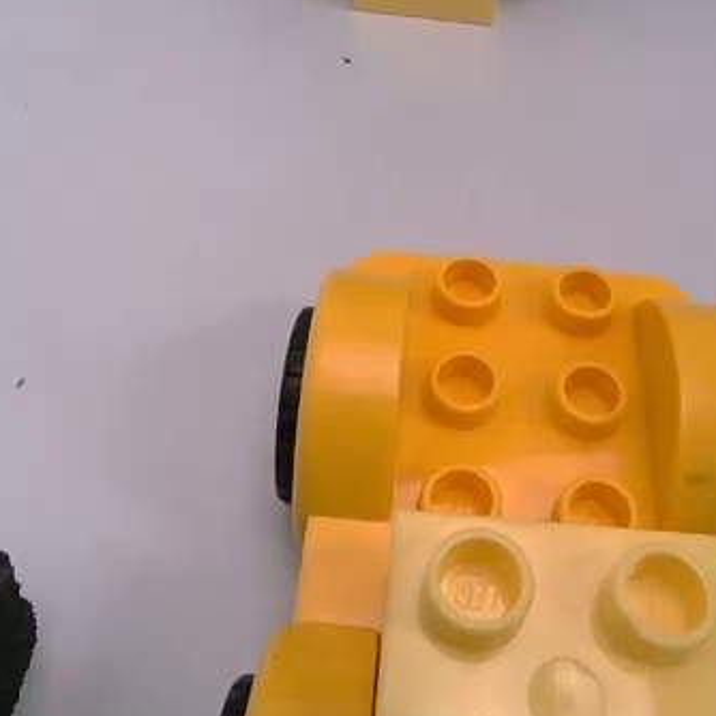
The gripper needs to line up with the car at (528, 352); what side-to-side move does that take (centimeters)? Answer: 1.4 centimeters to the right
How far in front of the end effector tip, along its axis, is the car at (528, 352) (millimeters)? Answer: about 29 millimeters
